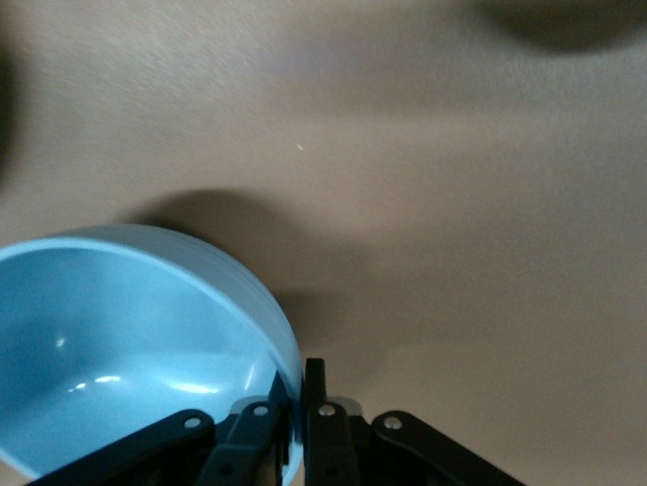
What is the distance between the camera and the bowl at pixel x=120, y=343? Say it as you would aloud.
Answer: eighteen centimetres
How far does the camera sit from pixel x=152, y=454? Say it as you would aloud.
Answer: ten centimetres
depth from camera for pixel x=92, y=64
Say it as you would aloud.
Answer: fourteen centimetres
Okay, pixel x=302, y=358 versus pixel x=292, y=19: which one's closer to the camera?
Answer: pixel x=292, y=19
